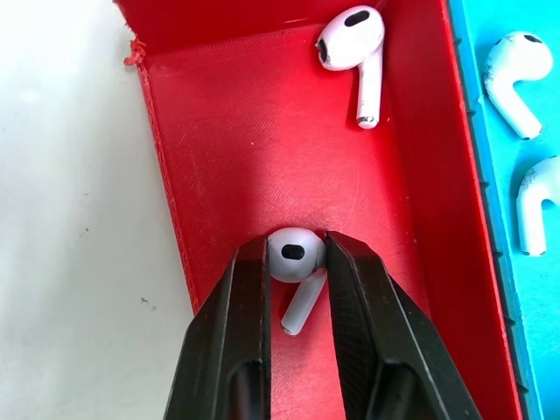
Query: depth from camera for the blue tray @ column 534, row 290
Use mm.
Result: Approx. 110 millimetres
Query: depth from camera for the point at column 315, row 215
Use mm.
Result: Approx. 106 millimetres
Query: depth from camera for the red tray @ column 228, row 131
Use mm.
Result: Approx. 103 millimetres
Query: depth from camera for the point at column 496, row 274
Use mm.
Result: Approx. 83 millimetres
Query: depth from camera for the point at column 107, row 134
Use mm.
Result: Approx. 107 millimetres
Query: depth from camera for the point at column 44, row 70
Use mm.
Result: Approx. 106 millimetres
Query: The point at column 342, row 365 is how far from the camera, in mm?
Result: Approx. 77 millimetres
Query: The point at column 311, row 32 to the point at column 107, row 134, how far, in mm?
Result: Approx. 71 millimetres
